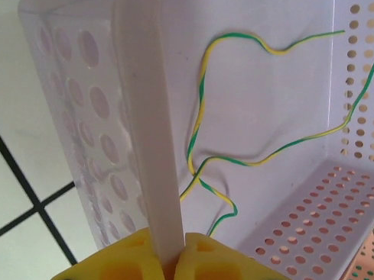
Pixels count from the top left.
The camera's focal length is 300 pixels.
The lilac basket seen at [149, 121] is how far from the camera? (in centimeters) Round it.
Around 6 cm
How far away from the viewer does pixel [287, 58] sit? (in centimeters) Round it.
Around 27 cm
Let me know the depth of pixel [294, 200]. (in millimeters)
Around 319 mm
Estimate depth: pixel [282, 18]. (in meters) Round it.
Around 0.25 m
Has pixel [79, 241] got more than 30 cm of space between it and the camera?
No
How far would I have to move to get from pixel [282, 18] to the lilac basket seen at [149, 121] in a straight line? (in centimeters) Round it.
Around 23 cm
